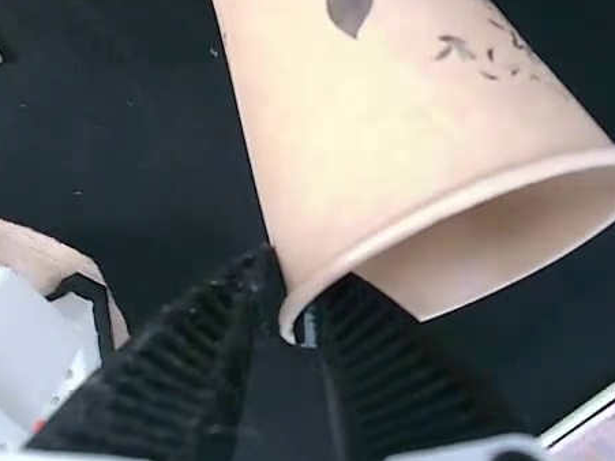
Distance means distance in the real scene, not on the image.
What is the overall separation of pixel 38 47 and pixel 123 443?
15.2cm

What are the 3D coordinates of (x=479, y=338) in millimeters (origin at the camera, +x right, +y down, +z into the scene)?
(68, 43, 250)

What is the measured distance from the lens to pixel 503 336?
0.249 metres

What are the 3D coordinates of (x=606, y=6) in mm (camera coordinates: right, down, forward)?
(88, -66, 178)

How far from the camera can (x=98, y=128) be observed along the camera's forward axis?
0.685 ft

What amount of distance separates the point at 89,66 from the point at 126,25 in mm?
19

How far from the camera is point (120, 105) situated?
0.204 m

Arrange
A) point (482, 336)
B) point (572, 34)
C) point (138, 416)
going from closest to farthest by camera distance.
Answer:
1. point (138, 416)
2. point (572, 34)
3. point (482, 336)

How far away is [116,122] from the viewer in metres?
0.207

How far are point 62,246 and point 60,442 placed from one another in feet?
0.548

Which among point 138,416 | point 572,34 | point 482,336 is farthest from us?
point 482,336

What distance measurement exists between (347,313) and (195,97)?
0.114m

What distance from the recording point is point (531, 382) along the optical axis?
25.9 cm

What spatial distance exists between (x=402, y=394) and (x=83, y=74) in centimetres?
15.4

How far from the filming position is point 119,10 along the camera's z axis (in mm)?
188

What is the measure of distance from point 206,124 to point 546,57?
0.111 m

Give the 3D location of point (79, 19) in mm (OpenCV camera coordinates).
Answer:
(-71, -66, 191)

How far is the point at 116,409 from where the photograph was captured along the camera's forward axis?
3.68 inches

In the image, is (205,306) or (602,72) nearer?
(205,306)

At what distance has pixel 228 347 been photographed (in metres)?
0.107

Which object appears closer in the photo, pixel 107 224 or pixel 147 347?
pixel 147 347

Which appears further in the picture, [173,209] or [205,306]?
[173,209]

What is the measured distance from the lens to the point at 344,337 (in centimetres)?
10.9
